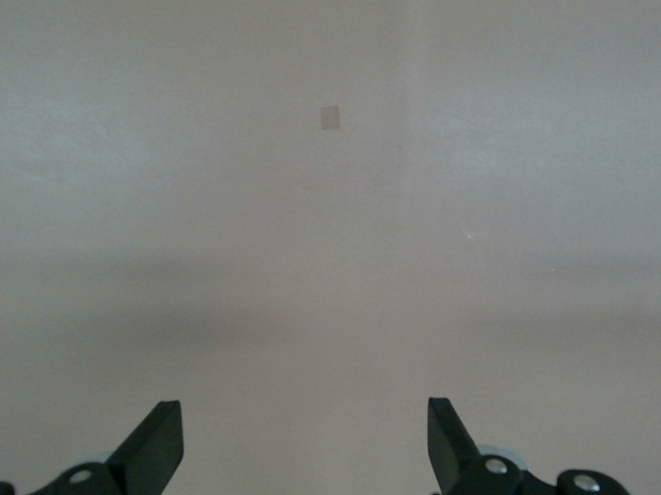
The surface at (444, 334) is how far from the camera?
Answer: Estimated at 0.586 metres.
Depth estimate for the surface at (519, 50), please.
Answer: It's about 0.530 metres away.
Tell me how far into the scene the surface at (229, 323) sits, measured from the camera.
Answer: Approximately 0.577 metres.
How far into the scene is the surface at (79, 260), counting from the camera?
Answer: Its depth is about 0.560 metres.
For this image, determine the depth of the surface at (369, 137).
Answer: Approximately 0.543 metres.
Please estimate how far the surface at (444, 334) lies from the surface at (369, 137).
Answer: Close to 0.293 metres.
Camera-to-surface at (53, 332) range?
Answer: Roughly 0.574 metres from the viewpoint.
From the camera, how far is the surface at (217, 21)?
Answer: About 0.518 metres from the camera.
